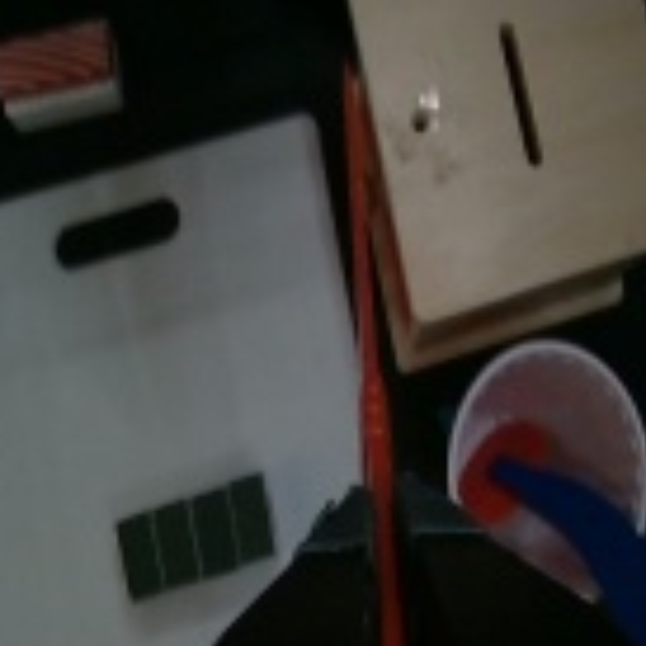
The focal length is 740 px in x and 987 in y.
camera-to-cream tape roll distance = Not found.
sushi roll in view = Yes.
